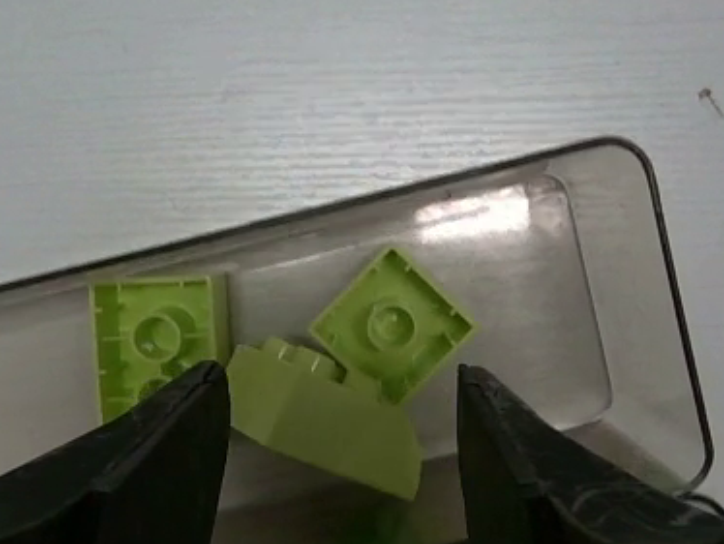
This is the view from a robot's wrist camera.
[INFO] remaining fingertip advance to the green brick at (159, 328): 37 millimeters
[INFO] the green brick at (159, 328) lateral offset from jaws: left by 49 millimeters
